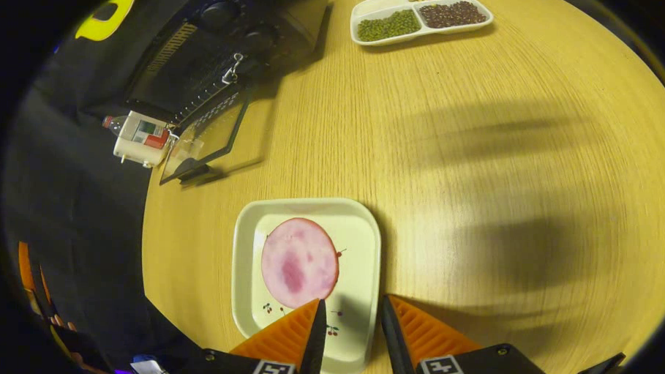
Estimate depth: the wooden table @ [500, 155].

11.5 centimeters

Assess if the pale square plate @ [361, 243] is at a larger distance from the camera than the spot at [245, 53].

nope

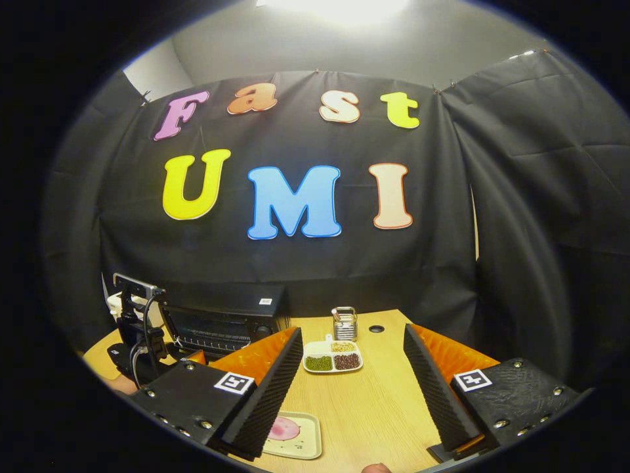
Estimate depth: the dish @ [333, 360].

45.0 centimeters

Assess if the oven @ [224, 318] is at a larger distance from the camera than the spot at [458, 278].

nope

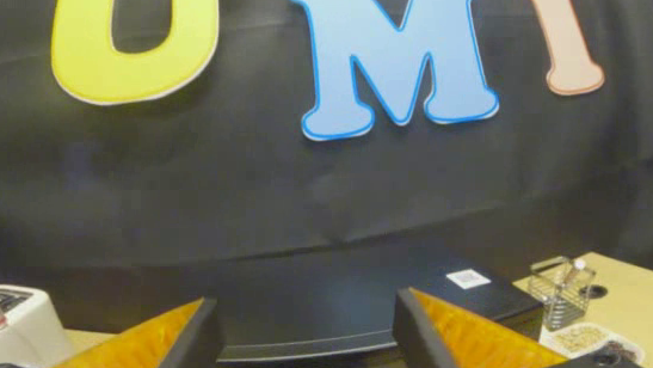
Estimate depth: the spot at [240, 190].

58.1 centimeters

Assess if the electric oven @ [319, 363] is at a larger distance from the camera than the spot at [193, 178].

nope

